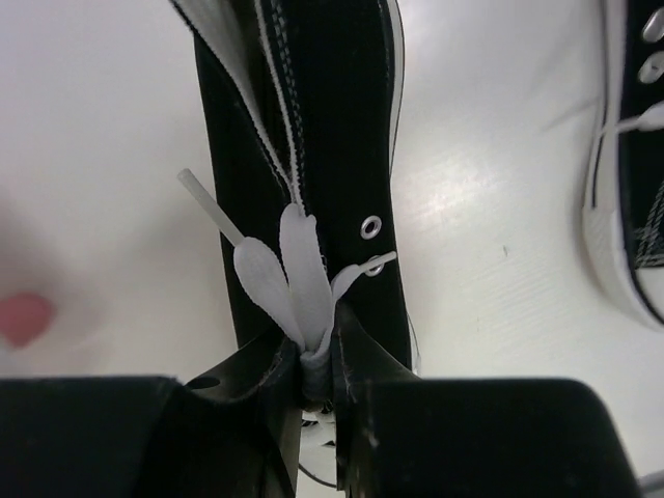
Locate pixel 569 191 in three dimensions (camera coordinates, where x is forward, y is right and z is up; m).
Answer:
(0.231, 0.134, 0.034)

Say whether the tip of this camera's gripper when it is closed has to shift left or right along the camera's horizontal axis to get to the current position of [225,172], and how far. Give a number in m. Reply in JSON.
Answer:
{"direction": "left", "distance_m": 0.031}

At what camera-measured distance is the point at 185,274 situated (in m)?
0.246

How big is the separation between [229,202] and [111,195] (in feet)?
0.400

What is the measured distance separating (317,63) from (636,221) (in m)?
0.183

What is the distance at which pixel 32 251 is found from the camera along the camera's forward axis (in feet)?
0.779

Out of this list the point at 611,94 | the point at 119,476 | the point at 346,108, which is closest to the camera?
the point at 119,476

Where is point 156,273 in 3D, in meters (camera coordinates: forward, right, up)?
(0.245, -0.107, -0.013)

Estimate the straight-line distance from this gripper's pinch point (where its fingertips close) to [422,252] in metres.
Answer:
0.113

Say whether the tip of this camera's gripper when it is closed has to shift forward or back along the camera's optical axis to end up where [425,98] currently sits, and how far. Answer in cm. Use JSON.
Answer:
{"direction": "forward", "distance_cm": 6.1}

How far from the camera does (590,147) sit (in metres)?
0.222

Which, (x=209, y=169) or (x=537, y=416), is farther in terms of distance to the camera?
(x=209, y=169)

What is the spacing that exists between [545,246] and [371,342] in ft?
0.626

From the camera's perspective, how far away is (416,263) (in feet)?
0.811

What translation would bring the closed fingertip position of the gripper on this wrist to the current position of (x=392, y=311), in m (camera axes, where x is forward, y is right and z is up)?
(0.010, 0.028, -0.004)

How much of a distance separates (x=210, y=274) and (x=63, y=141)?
0.104 meters

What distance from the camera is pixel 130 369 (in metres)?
0.273

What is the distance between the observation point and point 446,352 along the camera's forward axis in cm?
27.4

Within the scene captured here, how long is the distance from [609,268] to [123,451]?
0.833 ft

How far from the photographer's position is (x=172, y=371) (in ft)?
0.902

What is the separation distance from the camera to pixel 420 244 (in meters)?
0.242

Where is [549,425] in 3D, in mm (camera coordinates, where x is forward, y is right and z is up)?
(31, 16, -13)

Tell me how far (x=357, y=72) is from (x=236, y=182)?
0.174ft

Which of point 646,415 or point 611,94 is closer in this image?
point 611,94

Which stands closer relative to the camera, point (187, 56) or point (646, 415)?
point (187, 56)

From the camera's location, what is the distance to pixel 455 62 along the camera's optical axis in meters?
0.204

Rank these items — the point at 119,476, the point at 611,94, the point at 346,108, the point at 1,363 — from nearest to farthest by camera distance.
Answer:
the point at 119,476, the point at 346,108, the point at 611,94, the point at 1,363
